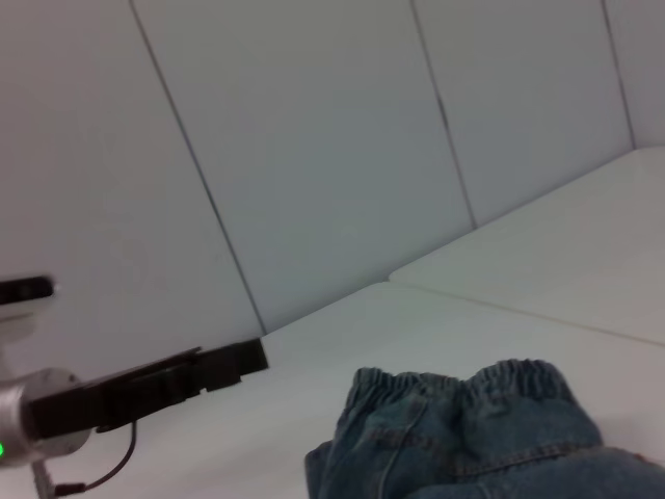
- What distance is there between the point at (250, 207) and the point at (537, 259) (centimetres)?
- About 38.7 cm apart.
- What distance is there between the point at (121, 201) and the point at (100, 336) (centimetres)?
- About 17.3 cm apart.
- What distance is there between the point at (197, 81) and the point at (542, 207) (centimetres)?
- About 57.6 cm apart.
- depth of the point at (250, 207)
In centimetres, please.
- It's roughly 85.9 cm from the lens.
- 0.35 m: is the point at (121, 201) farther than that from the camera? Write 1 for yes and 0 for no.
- 1
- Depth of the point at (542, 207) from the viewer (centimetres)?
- Approximately 102.8 cm.
